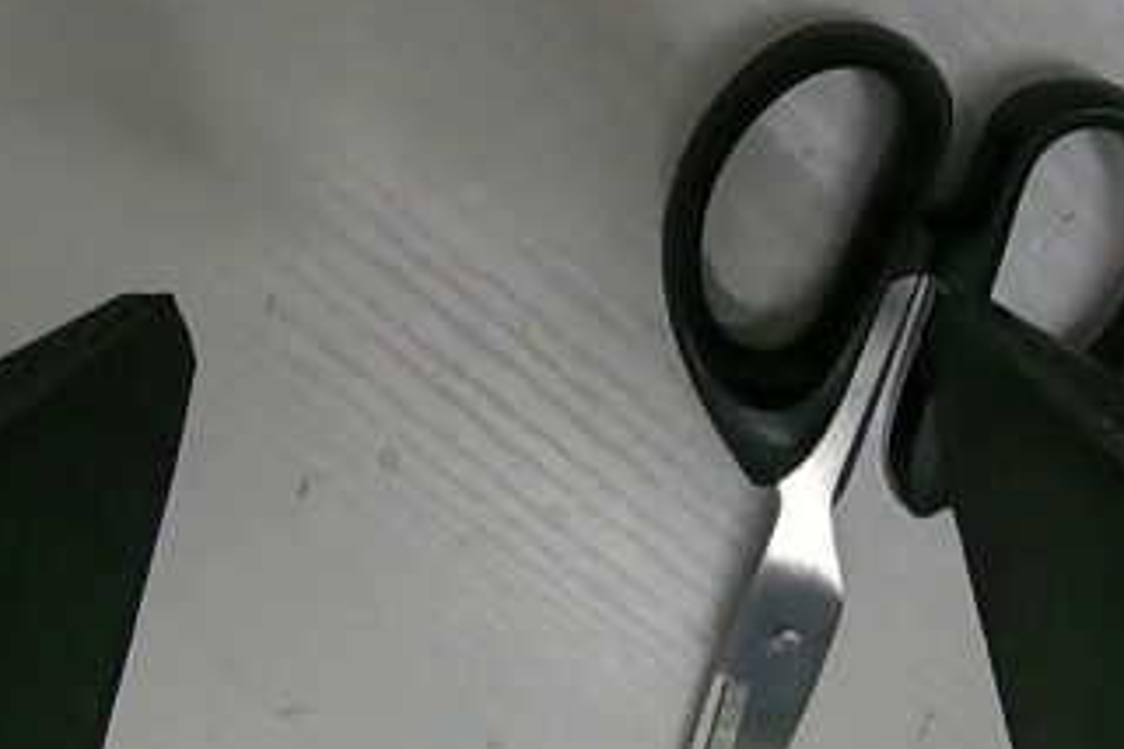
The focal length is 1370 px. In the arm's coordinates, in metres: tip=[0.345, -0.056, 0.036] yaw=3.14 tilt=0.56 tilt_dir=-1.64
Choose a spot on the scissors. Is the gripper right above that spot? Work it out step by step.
Scissors: pixel (796, 400)
Spot straight below the gripper: (553, 246)
Offset right in the image ≈ 0.030 m
Offset up in the image ≈ -0.020 m
Image right, in the arm's axes = (cos(yaw), sin(yaw)) = (cos(3.14), sin(3.14)) = (-1.000, 0.002)
Image up, in the arm's axes = (-sin(yaw), cos(yaw)) = (-0.002, -1.000)
Move = offset right × image right + offset up × image up = 0.030 × (-1.000, 0.002) + (-0.020) × (-0.002, -1.000) = (-0.030, 0.020) m
New position = tip + move = (0.345, -0.056) + (-0.030, 0.020) = (0.315, -0.036) m
Distance to move = √((-0.030)² + 0.020²) = 0.036 m
Lined up (within 0.02 m)? 0.036 ≥ 0.02, so no
